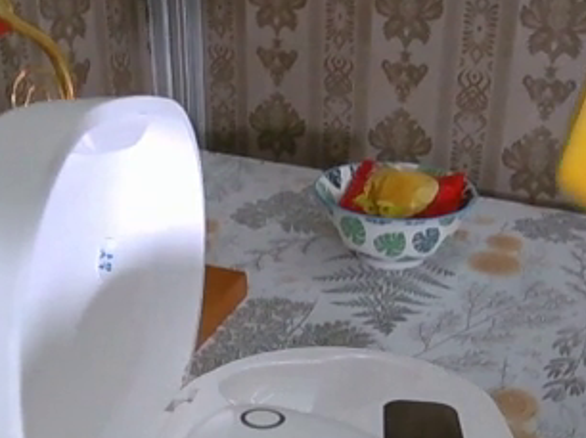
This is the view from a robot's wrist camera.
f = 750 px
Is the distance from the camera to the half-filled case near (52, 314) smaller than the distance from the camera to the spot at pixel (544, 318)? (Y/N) Y
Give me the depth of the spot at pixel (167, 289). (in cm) 10
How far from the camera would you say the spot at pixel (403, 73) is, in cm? 75
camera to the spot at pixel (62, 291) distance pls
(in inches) 3
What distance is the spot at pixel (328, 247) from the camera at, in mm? 592
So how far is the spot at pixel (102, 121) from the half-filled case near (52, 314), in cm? 2
